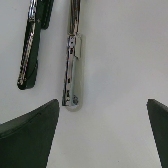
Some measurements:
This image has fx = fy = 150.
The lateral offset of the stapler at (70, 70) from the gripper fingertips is 2.4 inches to the left.
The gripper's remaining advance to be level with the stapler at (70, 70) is 4.6 inches.
